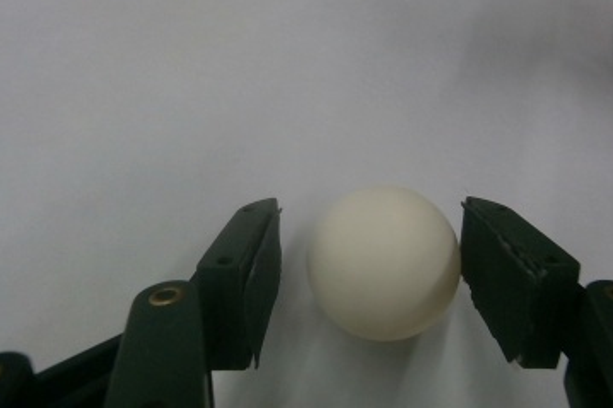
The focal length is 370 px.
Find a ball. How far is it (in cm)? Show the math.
Location: (385, 262)
Endpoints: (384, 186), (384, 340)
Apparent size = 340 - 186 = 154 px
Real size ≈ 4.0 cm
Depth = focal length · real size / apparent size = 370 · 4.0 / 154 = 9.6 cm
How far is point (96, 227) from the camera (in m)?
0.12
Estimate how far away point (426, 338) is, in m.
0.11
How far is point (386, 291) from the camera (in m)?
0.09
